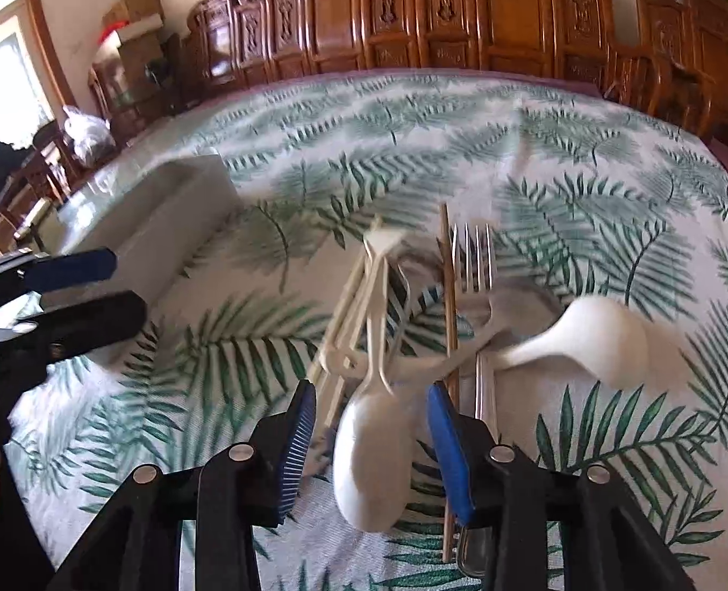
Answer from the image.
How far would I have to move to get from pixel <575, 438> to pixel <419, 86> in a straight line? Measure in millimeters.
535 mm

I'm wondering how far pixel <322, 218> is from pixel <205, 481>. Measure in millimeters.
212 mm

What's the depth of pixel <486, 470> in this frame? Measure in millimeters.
71 mm

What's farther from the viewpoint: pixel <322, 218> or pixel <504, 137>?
pixel <504, 137>

